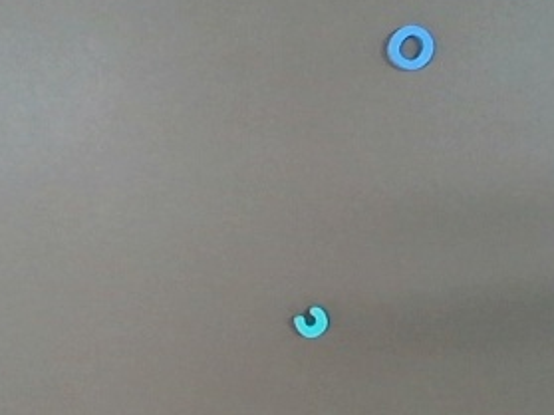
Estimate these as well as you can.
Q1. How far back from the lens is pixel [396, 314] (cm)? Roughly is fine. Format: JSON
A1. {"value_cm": 62}

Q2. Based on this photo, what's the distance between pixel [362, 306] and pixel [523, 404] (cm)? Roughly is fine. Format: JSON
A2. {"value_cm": 15}

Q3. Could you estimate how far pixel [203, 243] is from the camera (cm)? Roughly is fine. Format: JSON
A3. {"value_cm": 60}

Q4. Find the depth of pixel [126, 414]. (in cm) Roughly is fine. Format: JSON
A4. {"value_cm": 61}

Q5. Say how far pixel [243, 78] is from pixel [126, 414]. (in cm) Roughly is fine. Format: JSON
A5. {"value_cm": 28}

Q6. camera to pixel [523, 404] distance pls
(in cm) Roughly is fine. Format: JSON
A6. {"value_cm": 63}

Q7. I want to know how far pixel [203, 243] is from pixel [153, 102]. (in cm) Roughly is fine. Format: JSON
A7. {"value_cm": 12}

